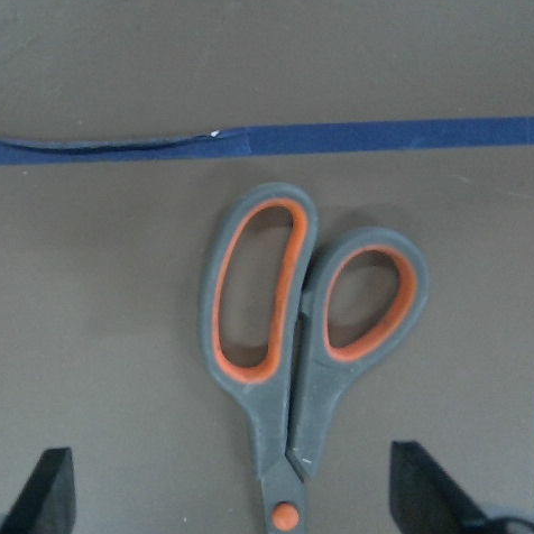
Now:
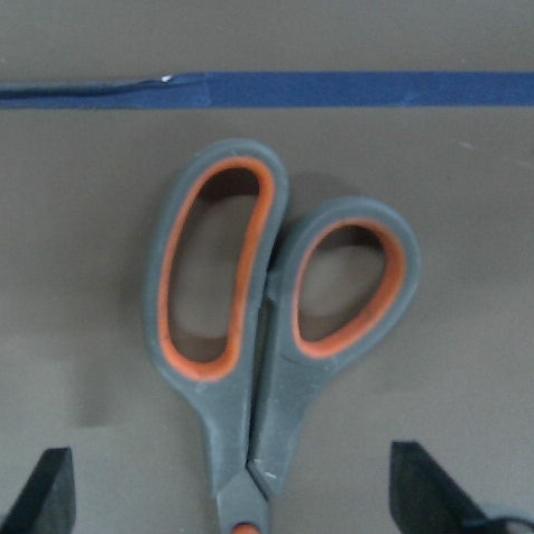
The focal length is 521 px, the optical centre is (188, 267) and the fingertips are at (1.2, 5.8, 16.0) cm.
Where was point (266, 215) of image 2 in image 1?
[300, 246]
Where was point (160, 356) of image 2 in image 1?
[215, 363]
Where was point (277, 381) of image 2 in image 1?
[311, 382]
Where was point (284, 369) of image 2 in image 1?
[316, 372]
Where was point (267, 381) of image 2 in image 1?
[302, 382]
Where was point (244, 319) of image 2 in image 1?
[283, 331]
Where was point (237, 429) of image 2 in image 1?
[278, 422]
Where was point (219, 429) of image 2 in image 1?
[263, 423]
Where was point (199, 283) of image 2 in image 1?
[244, 300]
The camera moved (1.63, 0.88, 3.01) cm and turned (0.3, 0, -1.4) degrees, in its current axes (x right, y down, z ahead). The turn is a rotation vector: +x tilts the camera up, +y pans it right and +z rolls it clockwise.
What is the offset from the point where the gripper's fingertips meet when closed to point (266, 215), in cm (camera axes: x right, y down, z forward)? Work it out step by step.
Match in image 1: (300, 246)
Lens distortion: small
Corrected for the turn = (300, 246) rotated by (-0.3, 0, 1.4) degrees = (300, 251)
Parallax in y = 251 - 215 = 36 px
Pixels from centre = 251 - 267 = -16 px
Depth = (focal length · move down - pixels from centre · move ahead) / parallax = (521 · 0.88 - (-16) · 3.01) / 36 = (458.48 - (-48.16)) / 36 = 506.64 / 36 = 14.1 cm
Right of the camera = (x - centre x) · depth / focal length = (266 - 188) · 14.1 / 521 = 2.1 cm
Down from the camera = (y - centre y) · depth / focal length = (215 - 267) · 14.1 / 521 = -1.4 cm
Offset = (right, down, depth) - fingertips = (2.1, -1.4, 14.1) - (1.2, 5.8, 16.0) = (0.9, -7.2, -1.9) cm
Between the fingers? no
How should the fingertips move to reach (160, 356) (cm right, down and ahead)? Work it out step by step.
Match in image 1: (215, 363)
Lens distortion: small
Corrected for the turn = (215, 363) rotated by (-0.3, 0, 1.4) degrees = (213, 366)
Parallax in x = 213 - 160 = 53 px
Pixels from centre = 213 - 188 = 25 px
Depth = (focal length · move right - pixels from centre · move ahead) / parallax = (521 · 1.63 - 25 · 3.01) / 53 = (849.23 - 75.25) / 53 = 773.98 / 53 = 14.6 cm
Right of the camera = (x - centre x) · depth / focal length = (160 - 188) · 14.6 / 521 = -0.8 cm
Down from the camera = (y - centre y) · depth / focal length = (356 - 267) · 14.6 / 521 = 2.5 cm
Offset = (right, down, depth) - fingertips = (-0.8, 2.5, 14.6) - (1.2, 5.8, 16.0) = (-2.0, -3.3, -1.4) cm
Between the fingers? no
